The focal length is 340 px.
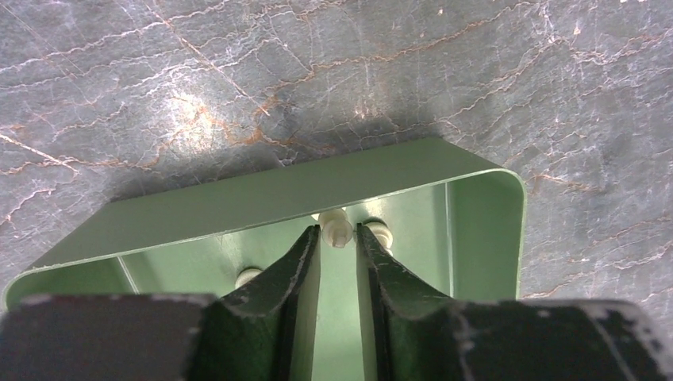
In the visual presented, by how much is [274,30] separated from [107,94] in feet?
0.250

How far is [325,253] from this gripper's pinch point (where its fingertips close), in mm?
45

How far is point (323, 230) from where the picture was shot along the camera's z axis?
5.72 inches

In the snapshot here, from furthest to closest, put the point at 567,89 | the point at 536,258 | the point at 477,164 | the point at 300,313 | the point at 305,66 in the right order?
the point at 536,258
the point at 567,89
the point at 305,66
the point at 477,164
the point at 300,313

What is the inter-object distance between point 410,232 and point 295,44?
11.5 centimetres

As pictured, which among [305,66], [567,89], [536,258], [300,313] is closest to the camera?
[300,313]

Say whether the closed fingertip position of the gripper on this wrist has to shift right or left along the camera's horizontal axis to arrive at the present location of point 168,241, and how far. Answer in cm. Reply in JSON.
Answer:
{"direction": "left", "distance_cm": 5.5}

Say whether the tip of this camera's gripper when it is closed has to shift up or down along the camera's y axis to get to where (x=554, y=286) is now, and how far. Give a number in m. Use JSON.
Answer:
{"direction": "down", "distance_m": 0.047}

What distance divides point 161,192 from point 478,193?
0.493 feet

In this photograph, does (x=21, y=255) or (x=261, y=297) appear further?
(x=21, y=255)

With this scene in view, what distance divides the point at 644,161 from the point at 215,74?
0.247m

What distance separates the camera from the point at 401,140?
174mm

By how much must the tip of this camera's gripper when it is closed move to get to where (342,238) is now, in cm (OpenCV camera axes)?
(0.2, 0.1, -0.9)

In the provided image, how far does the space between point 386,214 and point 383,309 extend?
0.125 metres

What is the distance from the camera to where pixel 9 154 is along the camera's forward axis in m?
0.146

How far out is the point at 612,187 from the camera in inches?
8.24

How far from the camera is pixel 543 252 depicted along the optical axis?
0.716 feet

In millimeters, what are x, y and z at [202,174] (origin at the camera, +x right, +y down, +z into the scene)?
(-67, -8, 164)

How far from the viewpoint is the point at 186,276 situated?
0.181 m

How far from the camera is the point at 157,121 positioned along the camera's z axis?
0.152 meters

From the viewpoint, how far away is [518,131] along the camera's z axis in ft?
0.602

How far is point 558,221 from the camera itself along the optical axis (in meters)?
0.212

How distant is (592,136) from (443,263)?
11.1 centimetres

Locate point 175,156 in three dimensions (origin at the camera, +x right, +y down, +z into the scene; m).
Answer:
(-0.077, -0.016, 0.158)

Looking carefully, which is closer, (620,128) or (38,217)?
(38,217)

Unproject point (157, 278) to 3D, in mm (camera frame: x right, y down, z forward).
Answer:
(-97, 46, 179)

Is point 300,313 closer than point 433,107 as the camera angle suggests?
Yes
